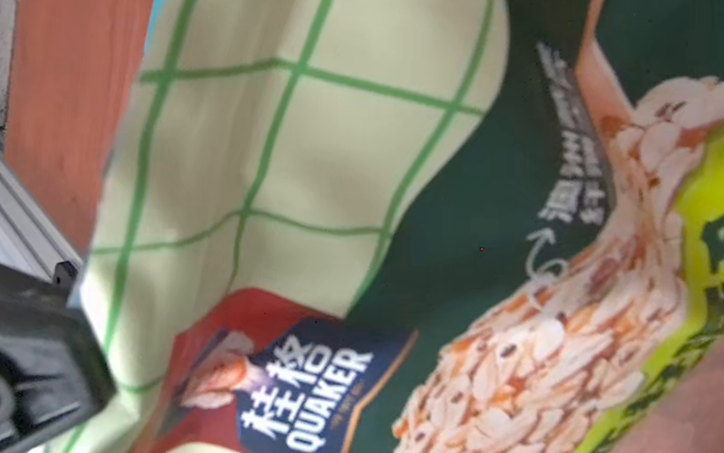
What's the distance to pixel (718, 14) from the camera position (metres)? 0.143 metres
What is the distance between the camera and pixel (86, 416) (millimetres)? 91 millimetres
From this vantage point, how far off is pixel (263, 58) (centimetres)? 7.8 centimetres
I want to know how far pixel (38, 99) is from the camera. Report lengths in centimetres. 50.0 centimetres
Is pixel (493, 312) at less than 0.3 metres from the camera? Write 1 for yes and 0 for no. 1
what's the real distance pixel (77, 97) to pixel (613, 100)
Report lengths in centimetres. 43.4 centimetres
